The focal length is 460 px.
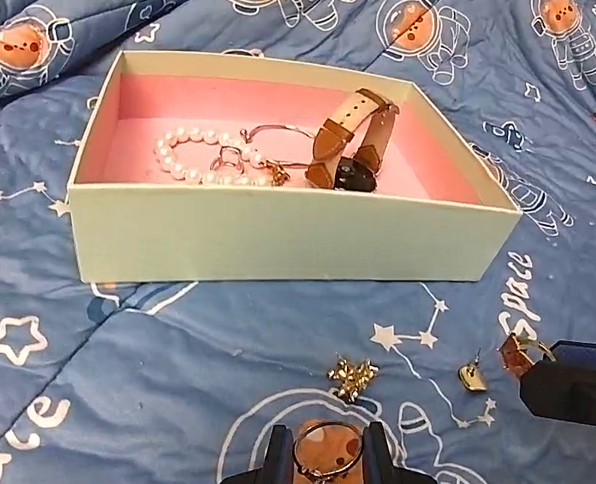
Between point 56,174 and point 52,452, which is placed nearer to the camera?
point 52,452

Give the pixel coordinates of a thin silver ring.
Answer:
(325,461)

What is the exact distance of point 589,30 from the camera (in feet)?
1.372

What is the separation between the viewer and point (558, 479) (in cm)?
14.9

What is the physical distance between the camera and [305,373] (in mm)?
168

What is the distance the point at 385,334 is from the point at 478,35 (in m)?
0.367

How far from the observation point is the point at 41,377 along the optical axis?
140 mm

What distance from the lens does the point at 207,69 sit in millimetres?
275

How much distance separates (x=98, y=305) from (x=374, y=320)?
0.380ft

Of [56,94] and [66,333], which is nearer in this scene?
[66,333]

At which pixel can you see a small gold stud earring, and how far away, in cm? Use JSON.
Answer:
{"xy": [474, 374], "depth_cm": 18.6}

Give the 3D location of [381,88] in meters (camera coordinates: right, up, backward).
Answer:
(0.056, 0.109, -0.307)

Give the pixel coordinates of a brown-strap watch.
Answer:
(351, 142)

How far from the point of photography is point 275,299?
192 millimetres

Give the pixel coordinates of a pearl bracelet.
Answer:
(187, 160)

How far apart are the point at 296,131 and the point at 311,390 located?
197mm

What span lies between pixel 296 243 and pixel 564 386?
0.116 m

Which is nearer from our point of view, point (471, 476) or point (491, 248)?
point (471, 476)

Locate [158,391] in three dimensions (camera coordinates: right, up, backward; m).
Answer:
(-0.049, -0.050, -0.149)

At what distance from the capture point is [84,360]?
5.95 inches

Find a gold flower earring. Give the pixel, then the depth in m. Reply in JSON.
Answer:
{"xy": [351, 374], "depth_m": 0.170}

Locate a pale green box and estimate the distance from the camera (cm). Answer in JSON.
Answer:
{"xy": [278, 243], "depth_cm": 18.7}

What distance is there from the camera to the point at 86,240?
0.165 m
